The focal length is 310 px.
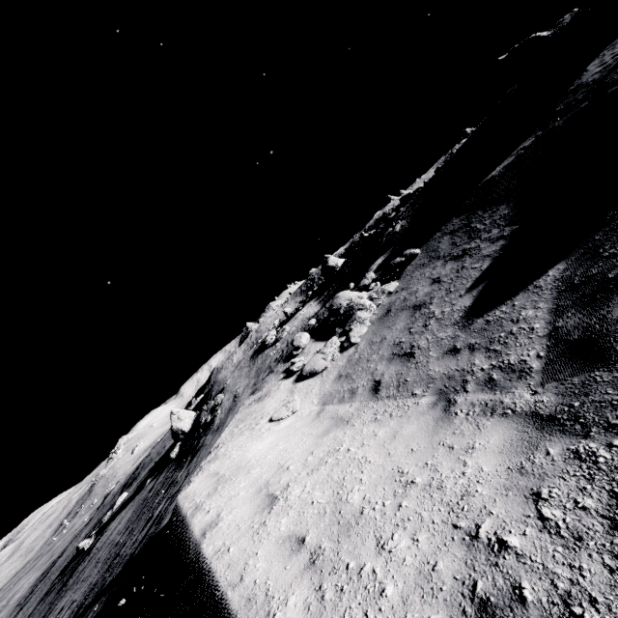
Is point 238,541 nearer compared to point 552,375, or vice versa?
point 552,375

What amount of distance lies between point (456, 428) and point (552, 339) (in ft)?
6.13

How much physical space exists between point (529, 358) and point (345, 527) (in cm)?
337

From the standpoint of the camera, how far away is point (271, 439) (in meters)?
7.84

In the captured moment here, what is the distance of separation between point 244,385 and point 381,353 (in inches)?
1035

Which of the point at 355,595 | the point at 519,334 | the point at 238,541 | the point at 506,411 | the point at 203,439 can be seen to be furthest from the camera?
the point at 203,439

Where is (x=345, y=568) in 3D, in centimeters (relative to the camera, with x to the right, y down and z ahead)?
(35, 252, 300)

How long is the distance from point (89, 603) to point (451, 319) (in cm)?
2943

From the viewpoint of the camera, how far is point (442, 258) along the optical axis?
10.4m

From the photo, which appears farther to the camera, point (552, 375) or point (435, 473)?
point (552, 375)

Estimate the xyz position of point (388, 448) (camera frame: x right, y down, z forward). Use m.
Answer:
(1.18, 2.07, 4.59)

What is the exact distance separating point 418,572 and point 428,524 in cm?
46

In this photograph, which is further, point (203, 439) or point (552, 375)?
point (203, 439)

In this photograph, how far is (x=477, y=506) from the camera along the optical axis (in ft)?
9.18

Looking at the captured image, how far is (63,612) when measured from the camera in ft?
80.7

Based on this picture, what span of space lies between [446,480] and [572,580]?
1.47 m

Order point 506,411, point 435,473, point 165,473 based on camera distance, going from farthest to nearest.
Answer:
point 165,473 > point 506,411 > point 435,473

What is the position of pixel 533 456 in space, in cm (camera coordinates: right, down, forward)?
(214, 140, 294)

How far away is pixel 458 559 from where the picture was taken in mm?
2441

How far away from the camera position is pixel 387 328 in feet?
30.8

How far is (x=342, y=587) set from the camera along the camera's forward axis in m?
2.82

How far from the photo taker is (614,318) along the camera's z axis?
363 centimetres

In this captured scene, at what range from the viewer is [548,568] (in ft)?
6.59
